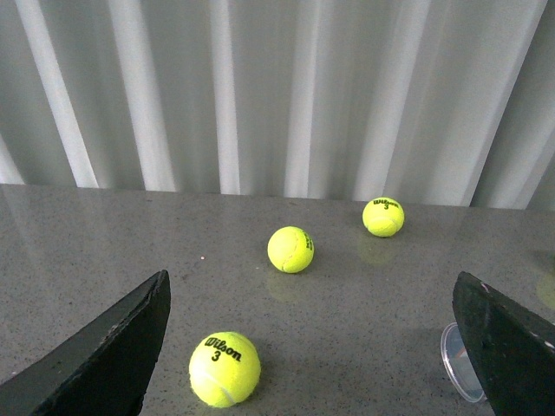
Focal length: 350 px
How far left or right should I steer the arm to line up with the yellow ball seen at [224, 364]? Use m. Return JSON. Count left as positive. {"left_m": 0.057}
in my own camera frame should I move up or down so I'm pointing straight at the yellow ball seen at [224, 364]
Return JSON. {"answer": "down"}
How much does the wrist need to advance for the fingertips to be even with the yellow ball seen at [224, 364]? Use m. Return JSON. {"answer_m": 0.126}
